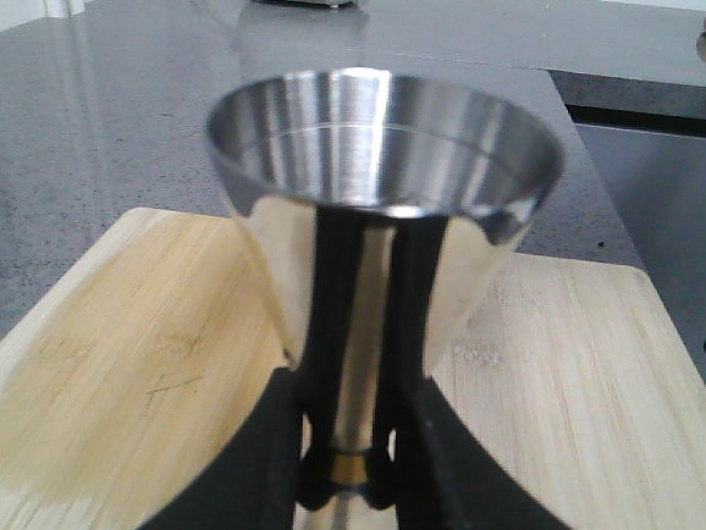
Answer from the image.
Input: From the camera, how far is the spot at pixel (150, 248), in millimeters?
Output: approximately 302 millimetres
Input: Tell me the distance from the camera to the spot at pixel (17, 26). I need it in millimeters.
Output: approximately 714 millimetres
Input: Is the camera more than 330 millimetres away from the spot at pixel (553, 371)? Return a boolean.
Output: false
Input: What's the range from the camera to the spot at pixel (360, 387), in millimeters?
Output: approximately 87 millimetres
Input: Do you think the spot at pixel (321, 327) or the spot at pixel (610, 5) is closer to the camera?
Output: the spot at pixel (321, 327)
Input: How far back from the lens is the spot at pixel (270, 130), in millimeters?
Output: approximately 97 millimetres
